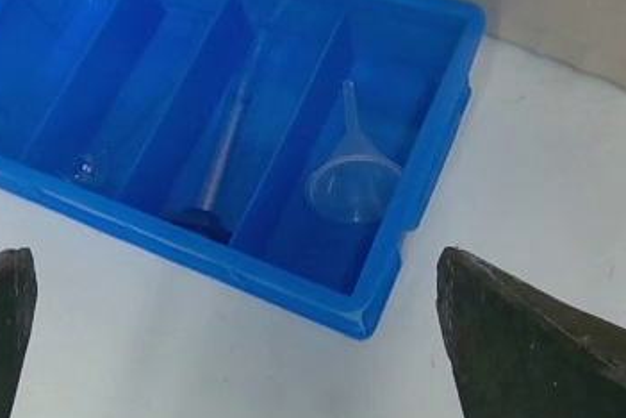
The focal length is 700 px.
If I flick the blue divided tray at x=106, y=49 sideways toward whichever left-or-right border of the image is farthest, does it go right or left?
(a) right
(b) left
(a) right
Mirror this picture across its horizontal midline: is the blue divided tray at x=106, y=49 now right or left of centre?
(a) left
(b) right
(a) left
